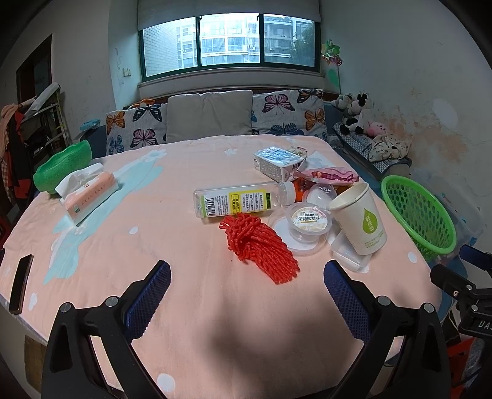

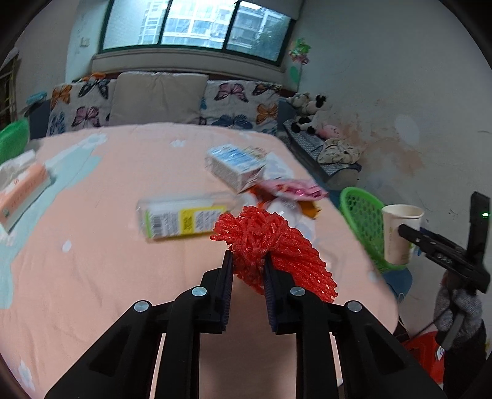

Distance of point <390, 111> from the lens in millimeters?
roughly 782 mm
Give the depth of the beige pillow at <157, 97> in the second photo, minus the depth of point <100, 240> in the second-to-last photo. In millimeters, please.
607 mm
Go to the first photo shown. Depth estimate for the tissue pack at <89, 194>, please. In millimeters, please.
roughly 328 mm
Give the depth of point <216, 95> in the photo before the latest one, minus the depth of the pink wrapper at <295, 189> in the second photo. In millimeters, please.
792 mm
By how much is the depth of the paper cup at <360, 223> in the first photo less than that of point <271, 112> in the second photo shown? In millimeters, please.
1011 mm
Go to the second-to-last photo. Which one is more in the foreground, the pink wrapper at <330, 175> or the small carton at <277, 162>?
the pink wrapper
